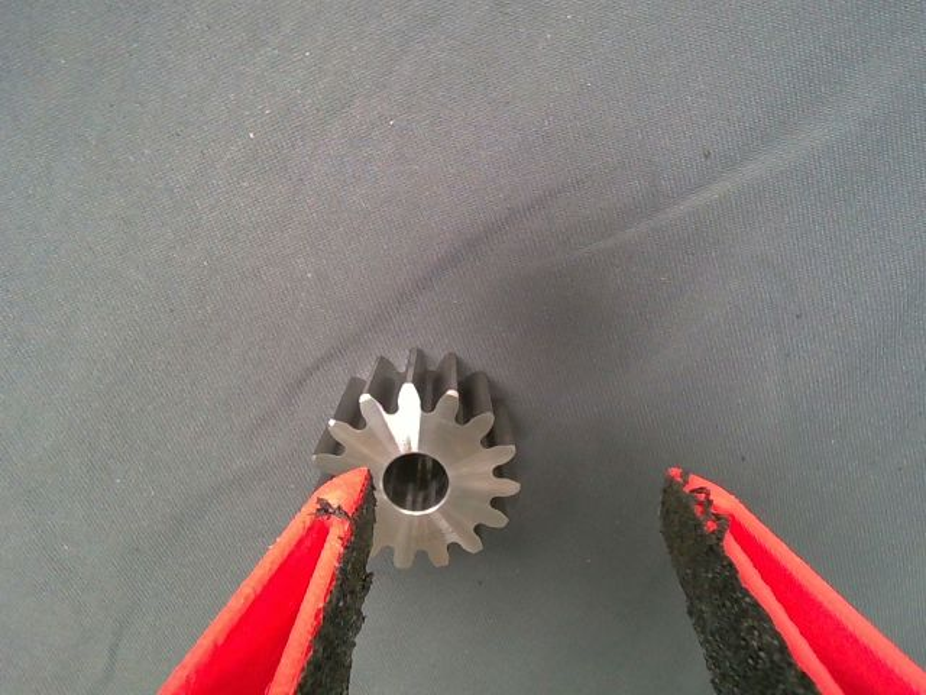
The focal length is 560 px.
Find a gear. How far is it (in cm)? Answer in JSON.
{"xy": [420, 426], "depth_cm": 12.8}
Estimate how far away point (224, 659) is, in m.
0.06
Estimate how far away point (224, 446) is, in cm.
16.0
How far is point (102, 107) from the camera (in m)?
0.13
